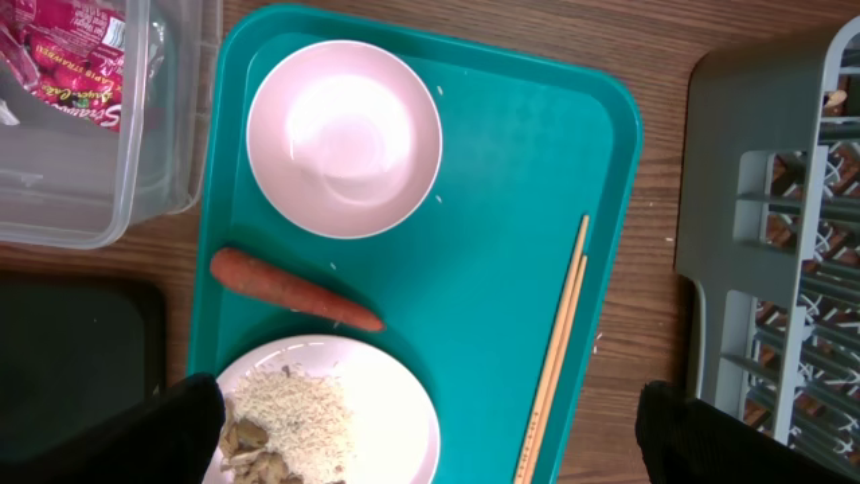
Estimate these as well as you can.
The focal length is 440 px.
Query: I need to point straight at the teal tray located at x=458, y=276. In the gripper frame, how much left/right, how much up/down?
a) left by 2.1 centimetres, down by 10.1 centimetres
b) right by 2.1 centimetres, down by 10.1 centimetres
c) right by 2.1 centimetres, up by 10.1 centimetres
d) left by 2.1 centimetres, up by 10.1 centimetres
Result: b
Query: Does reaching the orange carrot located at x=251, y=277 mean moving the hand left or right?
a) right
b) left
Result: b
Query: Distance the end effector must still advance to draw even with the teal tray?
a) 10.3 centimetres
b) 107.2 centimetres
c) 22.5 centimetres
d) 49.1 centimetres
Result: c
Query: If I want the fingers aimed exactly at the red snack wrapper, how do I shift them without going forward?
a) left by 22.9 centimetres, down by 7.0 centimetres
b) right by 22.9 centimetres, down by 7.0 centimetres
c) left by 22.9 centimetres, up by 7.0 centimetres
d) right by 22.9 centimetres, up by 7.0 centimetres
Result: c
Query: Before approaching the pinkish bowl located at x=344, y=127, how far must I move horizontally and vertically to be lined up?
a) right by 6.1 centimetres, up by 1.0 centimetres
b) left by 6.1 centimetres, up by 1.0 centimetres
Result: b
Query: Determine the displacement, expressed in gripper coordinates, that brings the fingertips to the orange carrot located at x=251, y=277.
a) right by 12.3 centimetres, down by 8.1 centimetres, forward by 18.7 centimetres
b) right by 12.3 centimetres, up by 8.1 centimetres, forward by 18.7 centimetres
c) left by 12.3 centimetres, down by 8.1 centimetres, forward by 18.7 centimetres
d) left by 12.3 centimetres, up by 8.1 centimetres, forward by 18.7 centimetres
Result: c
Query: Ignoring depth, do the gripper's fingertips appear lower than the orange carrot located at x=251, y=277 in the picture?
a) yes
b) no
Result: a
